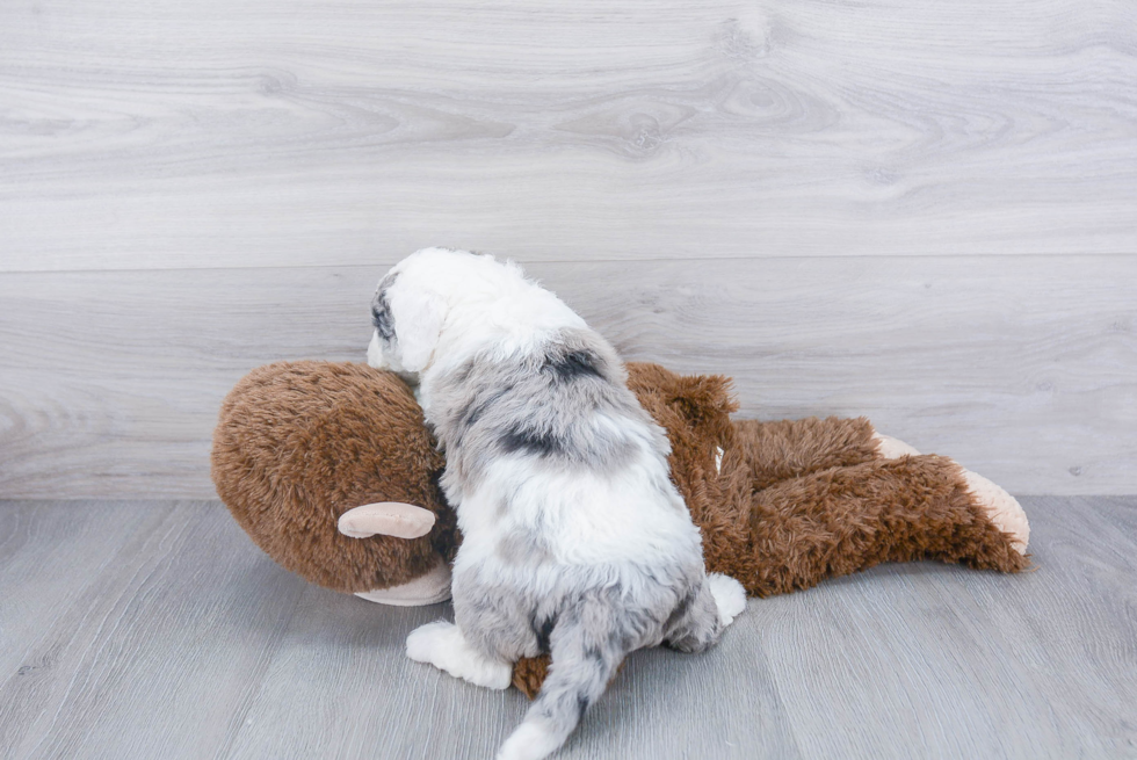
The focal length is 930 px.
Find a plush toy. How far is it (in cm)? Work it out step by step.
Pixel: (729, 478)
Opposite edges: (212, 467), (1025, 519)
Size in the image = sqrt((1025 - 212)**2 + (519 - 467)**2) = 815 px
Physical size ~ 55.0 cm
Depth = focal length * physical size / size in the image = 930 * 55.0 / 815 = 62.8 cm
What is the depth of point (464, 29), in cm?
64.0
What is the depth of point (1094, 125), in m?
0.661
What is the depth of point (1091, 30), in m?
0.641
